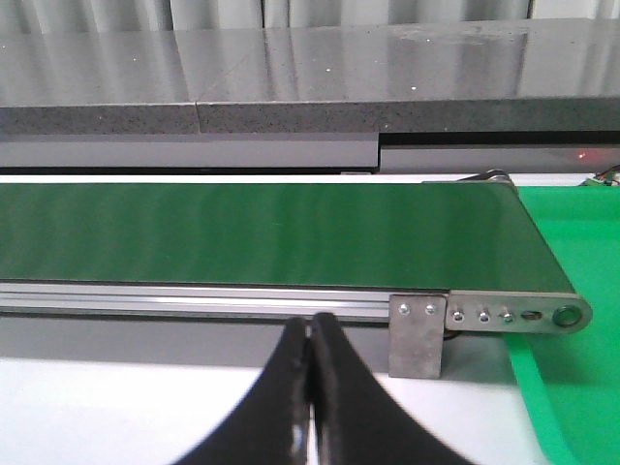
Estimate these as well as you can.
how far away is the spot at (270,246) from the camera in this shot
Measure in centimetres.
34.5 cm

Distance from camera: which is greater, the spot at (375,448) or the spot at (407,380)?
the spot at (407,380)

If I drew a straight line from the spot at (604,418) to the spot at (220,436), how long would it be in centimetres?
29.6 cm

